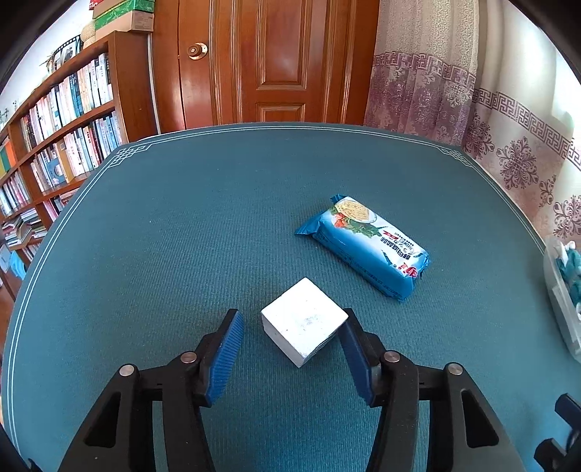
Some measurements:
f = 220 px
Between the teal tabletop at (163, 254) and the surface at (461, 224), what's the distance?
(A) 171 mm
(B) 297 mm
(B) 297 mm
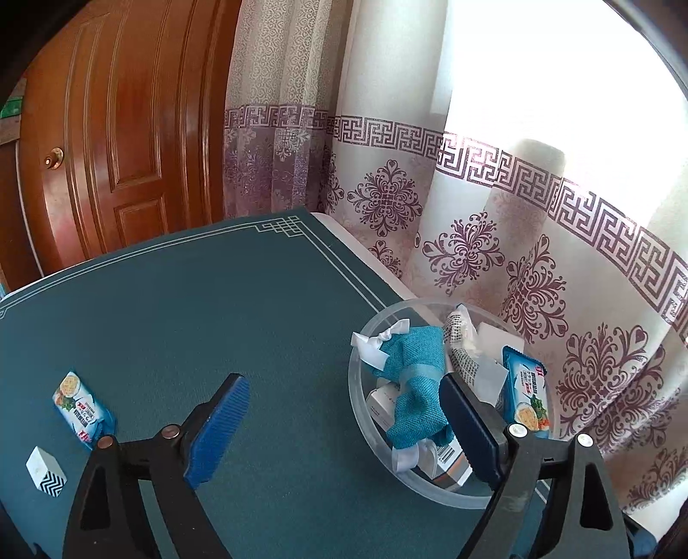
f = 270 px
Between the teal pouch at (415, 387) and the surface at (463, 226), what's the distance?
(A) 106 mm
(B) 28 mm
(C) 54 mm
(D) 208 mm
(D) 208 mm
